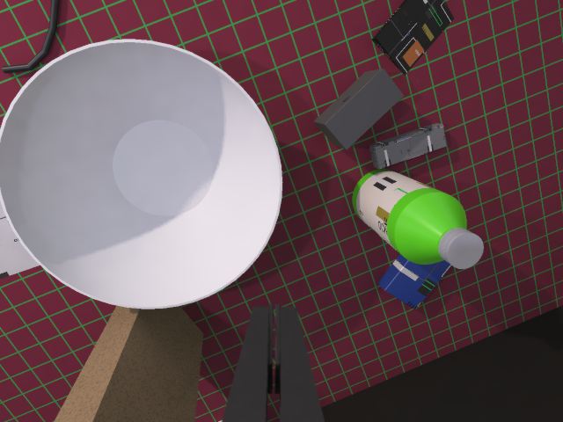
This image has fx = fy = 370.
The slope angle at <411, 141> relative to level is 0°.
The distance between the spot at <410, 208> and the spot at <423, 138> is 0.131 m.
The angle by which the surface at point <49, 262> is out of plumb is 15°.
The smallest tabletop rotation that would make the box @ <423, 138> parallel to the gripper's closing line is 18°.
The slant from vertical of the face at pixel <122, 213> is 46°.
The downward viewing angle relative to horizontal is 72°.
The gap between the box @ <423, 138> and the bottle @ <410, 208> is 0.005 m.
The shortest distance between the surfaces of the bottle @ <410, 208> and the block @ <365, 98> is 0.054 m.
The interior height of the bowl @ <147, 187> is 0.088 m.
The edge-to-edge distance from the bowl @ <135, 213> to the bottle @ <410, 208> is 0.101 m.
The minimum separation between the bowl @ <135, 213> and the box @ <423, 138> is 0.133 m.
